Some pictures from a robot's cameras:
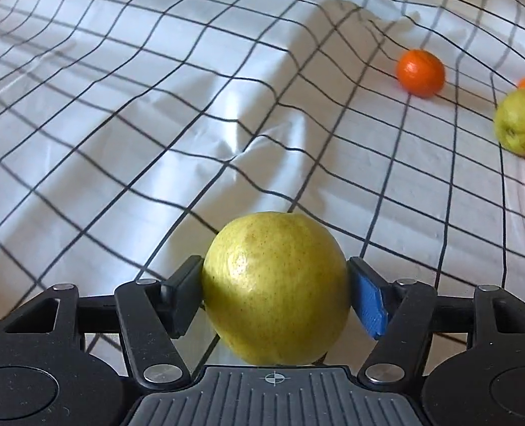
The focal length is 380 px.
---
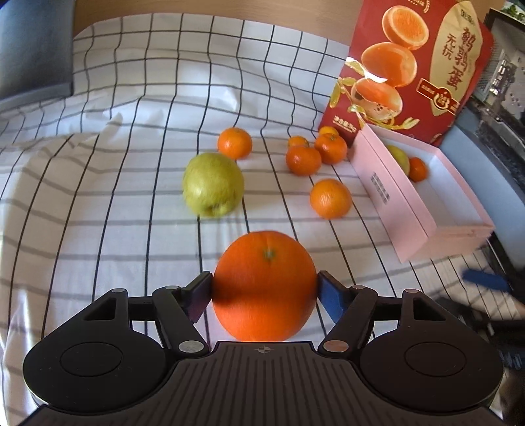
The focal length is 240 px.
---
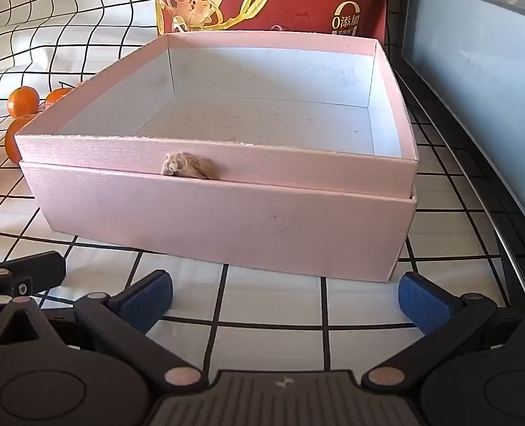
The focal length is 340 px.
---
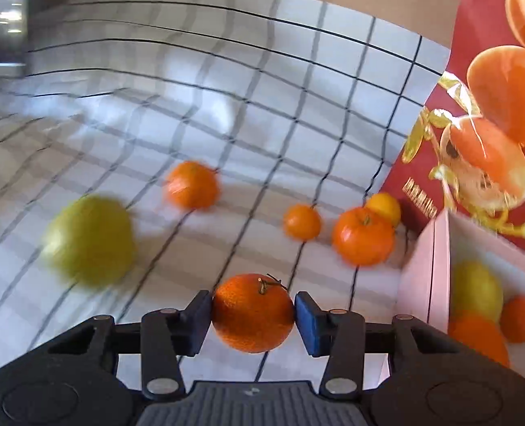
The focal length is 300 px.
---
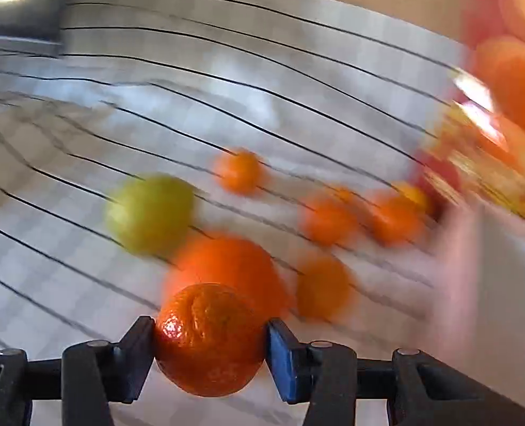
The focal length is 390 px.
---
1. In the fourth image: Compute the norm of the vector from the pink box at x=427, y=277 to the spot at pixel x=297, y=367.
10.3 centimetres
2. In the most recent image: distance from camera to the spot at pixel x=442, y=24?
34.3 centimetres
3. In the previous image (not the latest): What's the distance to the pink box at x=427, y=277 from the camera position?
17.6 centimetres
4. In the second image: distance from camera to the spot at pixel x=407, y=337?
5.9 centimetres
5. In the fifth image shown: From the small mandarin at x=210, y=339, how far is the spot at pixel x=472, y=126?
31.6 centimetres
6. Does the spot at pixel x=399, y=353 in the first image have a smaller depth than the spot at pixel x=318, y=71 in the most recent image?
yes
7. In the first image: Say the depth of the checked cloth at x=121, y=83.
26.6 centimetres
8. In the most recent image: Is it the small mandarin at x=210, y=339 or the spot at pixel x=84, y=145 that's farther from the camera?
the spot at pixel x=84, y=145
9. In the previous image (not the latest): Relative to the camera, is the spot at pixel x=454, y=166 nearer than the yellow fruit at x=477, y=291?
no
